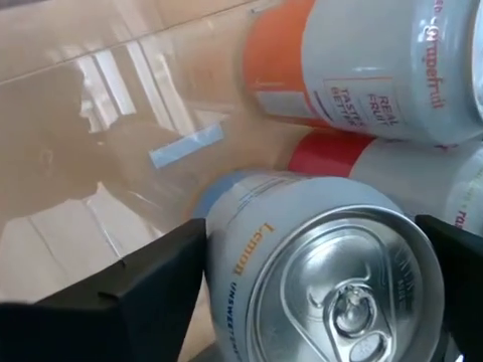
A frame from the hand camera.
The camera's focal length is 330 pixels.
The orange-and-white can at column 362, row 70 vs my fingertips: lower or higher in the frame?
Higher

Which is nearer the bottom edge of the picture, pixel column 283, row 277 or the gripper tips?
Pixel column 283, row 277

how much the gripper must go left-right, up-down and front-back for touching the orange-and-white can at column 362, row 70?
Right 21 millimeters / up 52 millimeters / forward 33 millimeters

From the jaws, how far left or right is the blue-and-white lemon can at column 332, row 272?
Right 3 millimeters

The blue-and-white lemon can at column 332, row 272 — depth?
~81 millimeters

